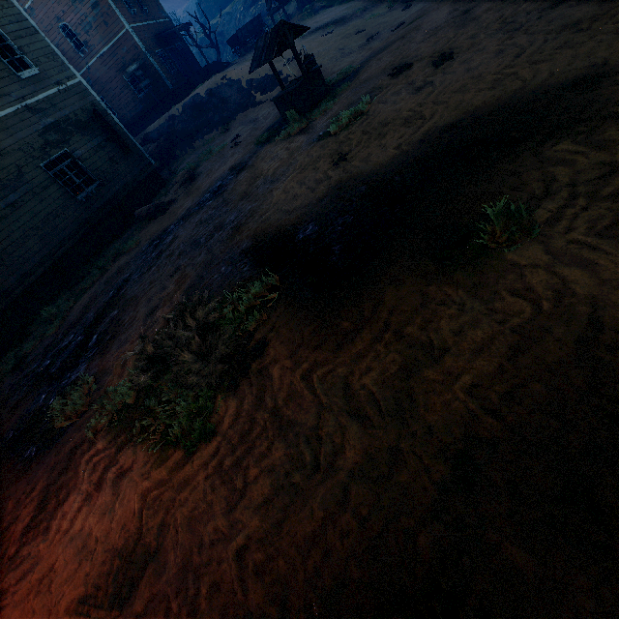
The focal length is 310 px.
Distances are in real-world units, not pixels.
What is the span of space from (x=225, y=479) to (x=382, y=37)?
16706mm

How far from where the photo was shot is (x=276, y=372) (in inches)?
122

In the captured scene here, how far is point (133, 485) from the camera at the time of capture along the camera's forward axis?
10.4ft

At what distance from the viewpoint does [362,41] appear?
14398 mm

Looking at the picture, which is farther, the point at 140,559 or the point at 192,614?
the point at 140,559

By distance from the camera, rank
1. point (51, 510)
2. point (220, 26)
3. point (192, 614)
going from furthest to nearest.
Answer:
point (220, 26) > point (51, 510) > point (192, 614)

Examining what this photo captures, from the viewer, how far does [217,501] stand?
2572 millimetres

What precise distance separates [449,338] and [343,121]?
653 centimetres

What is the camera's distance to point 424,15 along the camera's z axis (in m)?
11.2

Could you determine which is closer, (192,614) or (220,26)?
(192,614)

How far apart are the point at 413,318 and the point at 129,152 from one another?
54.6ft

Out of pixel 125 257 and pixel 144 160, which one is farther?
pixel 144 160

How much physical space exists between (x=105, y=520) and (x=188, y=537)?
115cm

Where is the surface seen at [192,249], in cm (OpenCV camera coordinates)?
(-272, -141, 723)

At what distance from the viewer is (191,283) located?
5703mm

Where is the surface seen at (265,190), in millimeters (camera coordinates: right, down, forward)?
(-1011, -2744, 7109)

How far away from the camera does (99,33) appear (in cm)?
2156

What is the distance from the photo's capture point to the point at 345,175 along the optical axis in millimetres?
5371

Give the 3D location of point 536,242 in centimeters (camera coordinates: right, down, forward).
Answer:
(189, -56, 258)

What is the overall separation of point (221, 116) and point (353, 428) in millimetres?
21206

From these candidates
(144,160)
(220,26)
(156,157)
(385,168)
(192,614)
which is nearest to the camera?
(192,614)

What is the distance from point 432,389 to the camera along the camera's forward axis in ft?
7.29

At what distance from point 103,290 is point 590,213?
10.3 metres
